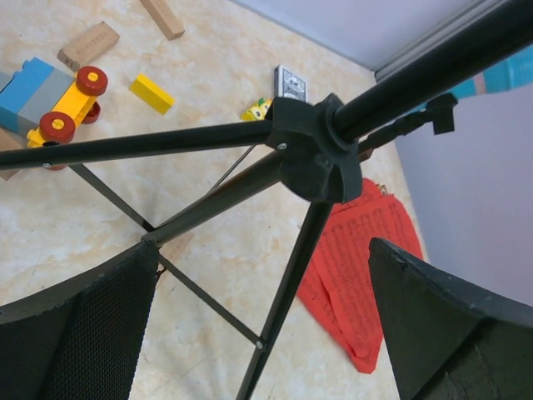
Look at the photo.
Relative to my fingertips, how far to the side is the yellow block near (144, 87) in cm? Reply in plain English. -> Best guess: 14.1 cm left.
Please estimate how far the colourful toy vehicle near (38, 102) lies ahead of the gripper tips along its pointing axis. [cm] Reply in plain English. -> The colourful toy vehicle near (38, 102) is 18.8 cm ahead.
how far do the fingers have to go forward to get to the yellow block near (144, 87)
[cm] Reply in plain English. -> 29.1 cm from the fingertips.
In image terms, is the colourful toy vehicle near (38, 102) left of the end effector? (Y/N) -> Y
